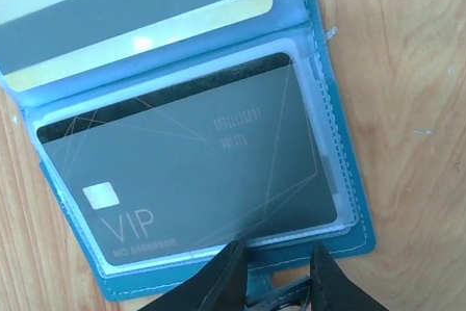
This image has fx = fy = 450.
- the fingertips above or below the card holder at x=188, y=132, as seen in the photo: below
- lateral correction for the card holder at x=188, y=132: left
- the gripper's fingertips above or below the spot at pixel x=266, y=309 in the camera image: above
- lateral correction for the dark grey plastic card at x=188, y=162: left
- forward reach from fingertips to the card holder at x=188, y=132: 2 centimeters
